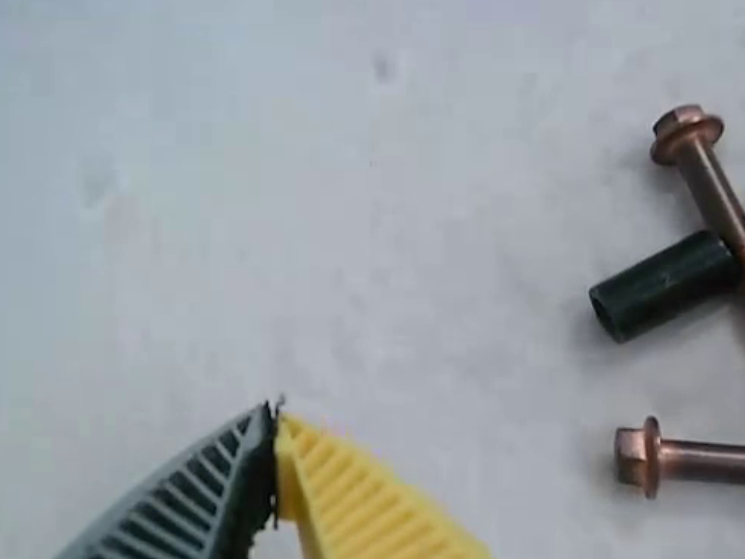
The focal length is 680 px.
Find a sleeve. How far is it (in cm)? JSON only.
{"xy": [665, 287], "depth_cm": 19.1}
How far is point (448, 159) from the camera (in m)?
0.248
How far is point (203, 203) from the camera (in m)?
0.299
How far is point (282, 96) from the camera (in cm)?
30.1
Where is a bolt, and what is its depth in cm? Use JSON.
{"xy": [707, 459], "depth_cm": 17.6}
